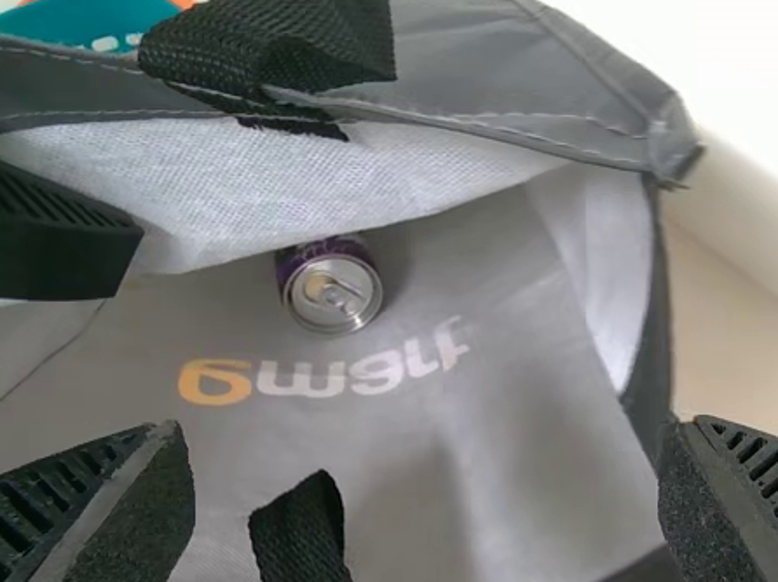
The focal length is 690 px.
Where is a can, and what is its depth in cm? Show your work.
Pixel: (332, 290)
Edge pixels: (282, 299), (378, 276)
Size in pixels = √((378 - 282)² + (299 - 276)²) = 99 px
Physical size ≈ 5.5 cm
Depth = focal length · physical size / size in pixels = 690 · 5.5 / 99 = 38.3 cm
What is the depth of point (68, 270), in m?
0.173
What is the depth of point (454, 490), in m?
0.283
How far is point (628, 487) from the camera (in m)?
0.233
